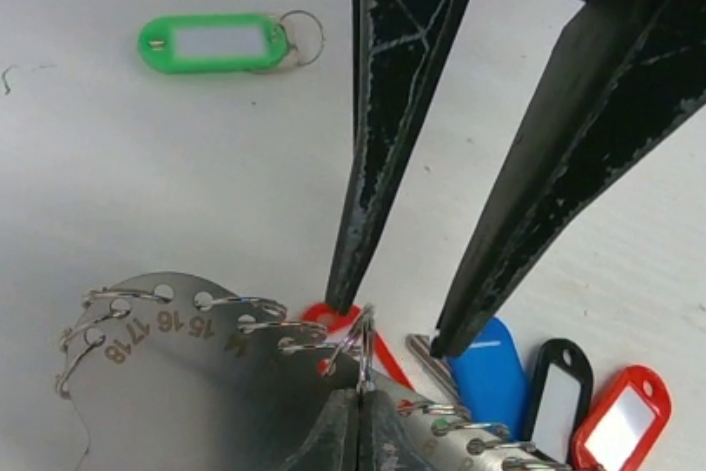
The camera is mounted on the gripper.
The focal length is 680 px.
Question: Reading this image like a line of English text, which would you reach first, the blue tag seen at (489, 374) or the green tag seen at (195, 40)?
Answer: the green tag

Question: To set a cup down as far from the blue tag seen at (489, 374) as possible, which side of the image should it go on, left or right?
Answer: left

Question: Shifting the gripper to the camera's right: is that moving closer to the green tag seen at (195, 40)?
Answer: no

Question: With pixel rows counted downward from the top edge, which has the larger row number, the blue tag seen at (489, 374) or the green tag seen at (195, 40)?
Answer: the blue tag

